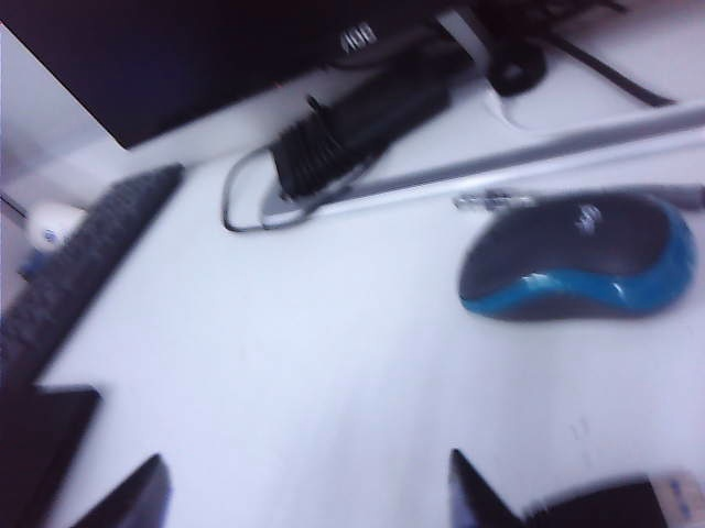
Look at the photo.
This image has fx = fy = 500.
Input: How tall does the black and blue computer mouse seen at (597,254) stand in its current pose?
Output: around 3.4 centimetres
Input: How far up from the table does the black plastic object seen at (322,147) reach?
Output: around 3.0 centimetres
